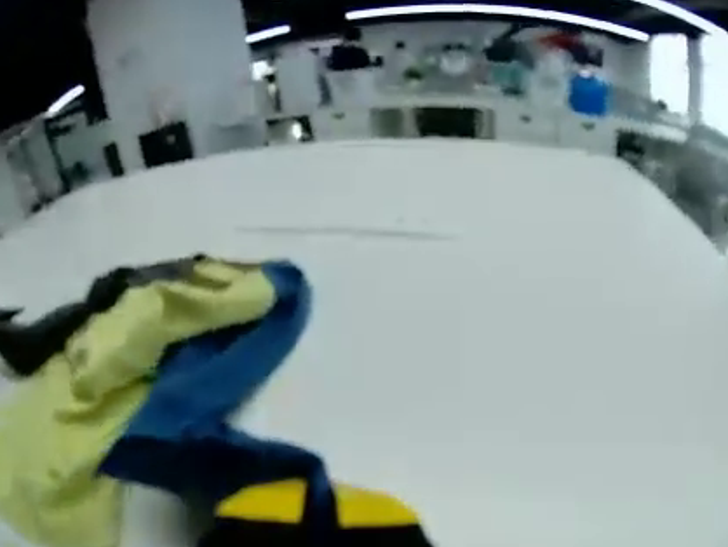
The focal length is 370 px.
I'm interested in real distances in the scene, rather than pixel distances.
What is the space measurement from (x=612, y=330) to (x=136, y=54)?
11.032 ft

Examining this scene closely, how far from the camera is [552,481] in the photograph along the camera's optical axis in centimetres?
14.9

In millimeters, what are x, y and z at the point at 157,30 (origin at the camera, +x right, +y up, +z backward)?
(-1503, 1990, -2073)

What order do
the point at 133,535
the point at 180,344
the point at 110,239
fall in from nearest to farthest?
the point at 133,535 → the point at 180,344 → the point at 110,239

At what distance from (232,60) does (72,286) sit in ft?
10.247

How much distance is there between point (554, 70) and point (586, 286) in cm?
214.3

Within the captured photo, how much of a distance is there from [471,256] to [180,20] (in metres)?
3.064

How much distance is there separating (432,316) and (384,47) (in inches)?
230.83

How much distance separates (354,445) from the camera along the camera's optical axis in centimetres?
18.9

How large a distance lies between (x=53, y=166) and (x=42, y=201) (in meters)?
0.576

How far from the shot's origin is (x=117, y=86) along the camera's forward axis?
234.2 cm

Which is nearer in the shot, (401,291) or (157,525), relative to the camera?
(157,525)

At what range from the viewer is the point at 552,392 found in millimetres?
199

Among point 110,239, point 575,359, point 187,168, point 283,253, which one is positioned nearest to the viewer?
point 575,359

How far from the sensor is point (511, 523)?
0.444 feet

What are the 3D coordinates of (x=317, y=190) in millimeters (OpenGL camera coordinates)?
(-76, 141, -609)

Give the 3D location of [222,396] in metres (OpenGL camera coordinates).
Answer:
(-0.093, -0.081, -0.219)

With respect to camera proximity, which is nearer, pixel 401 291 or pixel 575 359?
pixel 575 359

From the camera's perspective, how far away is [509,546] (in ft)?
0.411

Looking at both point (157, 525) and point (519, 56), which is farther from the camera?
point (519, 56)

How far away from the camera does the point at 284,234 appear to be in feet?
1.537

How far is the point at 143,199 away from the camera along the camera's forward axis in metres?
0.775

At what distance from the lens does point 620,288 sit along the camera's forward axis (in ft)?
0.958
